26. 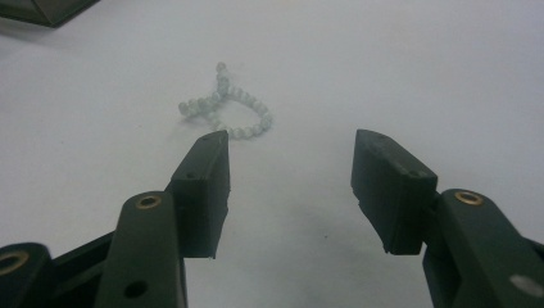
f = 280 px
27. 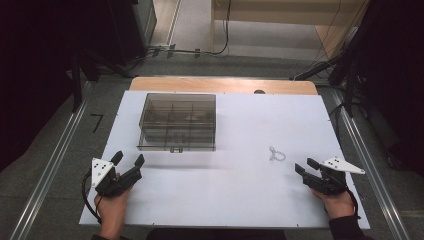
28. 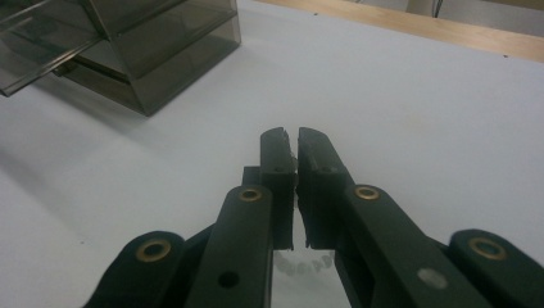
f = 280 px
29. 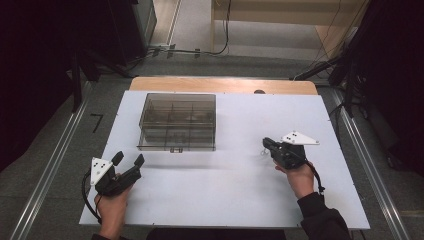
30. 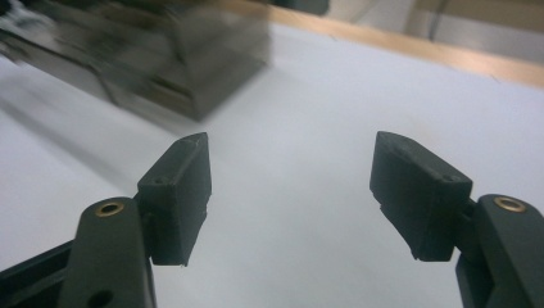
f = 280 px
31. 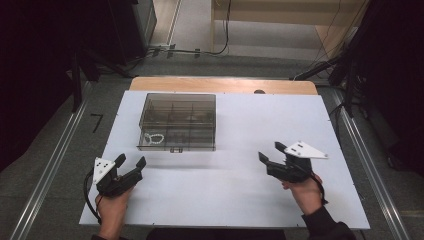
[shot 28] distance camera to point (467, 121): 211 mm
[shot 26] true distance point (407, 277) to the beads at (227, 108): 132 mm
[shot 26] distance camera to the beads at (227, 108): 177 mm
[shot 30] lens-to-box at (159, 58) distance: 216 mm
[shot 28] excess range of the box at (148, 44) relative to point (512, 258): 151 mm
